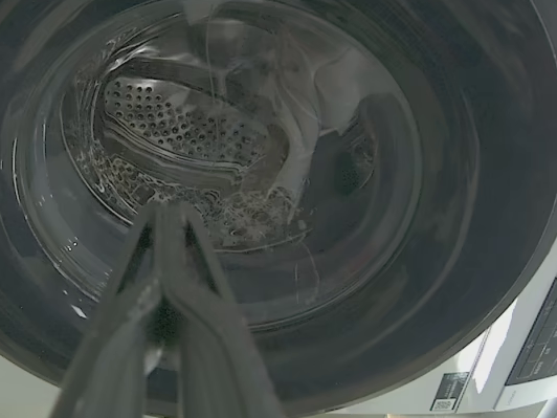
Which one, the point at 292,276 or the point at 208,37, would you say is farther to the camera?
the point at 292,276

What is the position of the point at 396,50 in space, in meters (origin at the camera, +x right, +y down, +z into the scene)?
(0.067, -0.093, 0.320)

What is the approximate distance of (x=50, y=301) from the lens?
40.7cm

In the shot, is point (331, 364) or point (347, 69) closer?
point (347, 69)

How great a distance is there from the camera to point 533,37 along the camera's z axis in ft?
0.97

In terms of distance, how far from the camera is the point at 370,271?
0.43m

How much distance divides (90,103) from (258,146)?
134 millimetres

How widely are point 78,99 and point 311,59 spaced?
0.545ft

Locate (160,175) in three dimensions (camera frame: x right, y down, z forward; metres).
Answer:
(-0.097, -0.028, 0.416)

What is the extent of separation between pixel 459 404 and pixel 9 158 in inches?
19.67

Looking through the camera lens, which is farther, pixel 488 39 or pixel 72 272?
pixel 72 272

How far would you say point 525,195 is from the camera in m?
0.35

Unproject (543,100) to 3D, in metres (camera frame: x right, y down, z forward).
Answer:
(0.144, -0.061, 0.317)

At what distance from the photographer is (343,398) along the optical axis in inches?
18.97

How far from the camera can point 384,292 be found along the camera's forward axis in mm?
426

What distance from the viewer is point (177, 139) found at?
1.312 ft

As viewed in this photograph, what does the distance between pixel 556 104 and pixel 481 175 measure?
0.06 metres

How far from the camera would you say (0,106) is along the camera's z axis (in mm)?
314

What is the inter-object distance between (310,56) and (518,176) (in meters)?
0.15

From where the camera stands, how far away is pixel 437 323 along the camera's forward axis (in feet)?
1.40

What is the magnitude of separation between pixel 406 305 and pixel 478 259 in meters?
0.07
